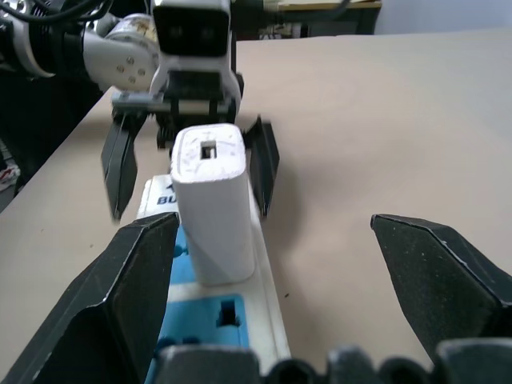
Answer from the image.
Question: Guess how far the white charger is from the lens. Answer in inches. Number only.
Answer: 3.8

Question: Estimate the white charger's real width, not how big it looks in the image. Answer in inches. Number only.
Answer: 0.9

Question: Longest side of the white charger — how long, in inches? Number only.
Answer: 2.3

